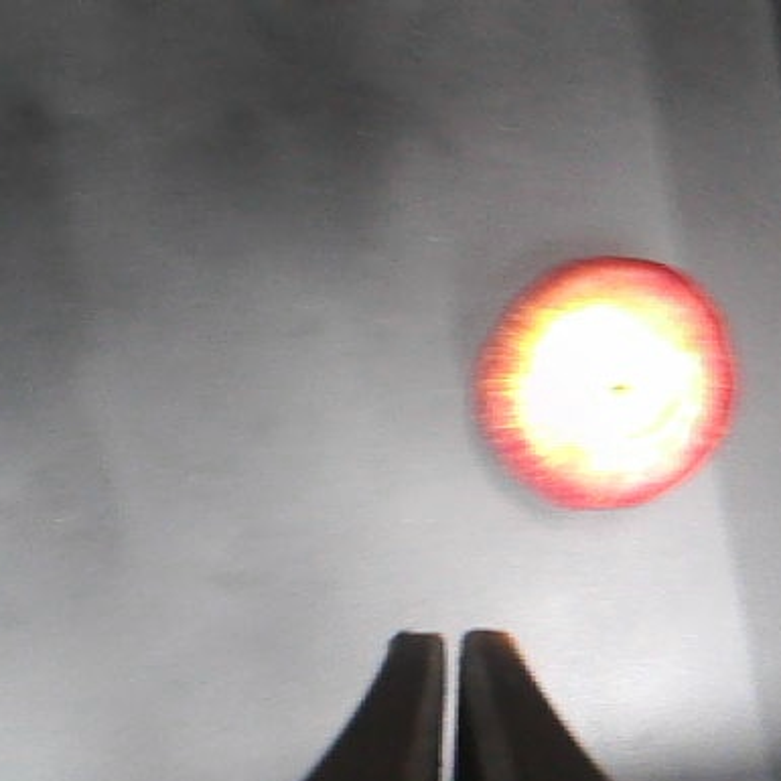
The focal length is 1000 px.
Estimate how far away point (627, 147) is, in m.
0.353
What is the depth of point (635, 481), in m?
0.288
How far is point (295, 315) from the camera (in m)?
0.359
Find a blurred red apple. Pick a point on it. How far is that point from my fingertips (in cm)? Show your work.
Where the fingertips would meet: at (466, 706), depth ≈ 12.0 cm
Blurred red apple: at (607, 378), depth ≈ 28.8 cm
Forward = object depth - fingertip depth = 28.8 - 12.0 = 16.8 cm
Right of the fingertips ≈ 4.1 cm
Down from the fingertips ≈ -5.3 cm
Distance = sqrt(forward^2 + right^2 + down^2) = sqrt(16.8^2 + 4.1^2 + (-5.3)^2) = 18.1 cm
